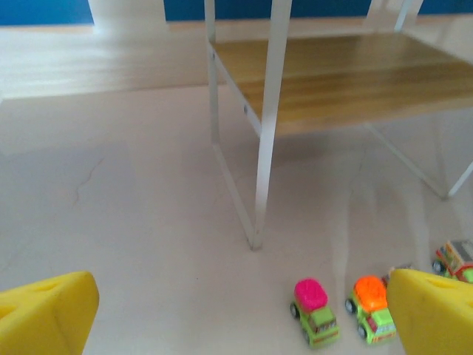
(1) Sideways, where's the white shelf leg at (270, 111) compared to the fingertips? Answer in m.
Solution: 0.022 m right
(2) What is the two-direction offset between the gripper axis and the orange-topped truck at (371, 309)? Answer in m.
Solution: 0.117 m right, 0.144 m down
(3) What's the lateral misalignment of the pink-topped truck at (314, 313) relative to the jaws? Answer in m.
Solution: 0.065 m right
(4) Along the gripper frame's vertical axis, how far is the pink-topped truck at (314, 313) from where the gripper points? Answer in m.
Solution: 0.143 m down
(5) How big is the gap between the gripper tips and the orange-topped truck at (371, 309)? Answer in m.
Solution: 0.216 m
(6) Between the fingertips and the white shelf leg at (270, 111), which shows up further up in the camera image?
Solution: the white shelf leg at (270, 111)
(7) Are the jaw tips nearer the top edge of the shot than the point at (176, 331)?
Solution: yes
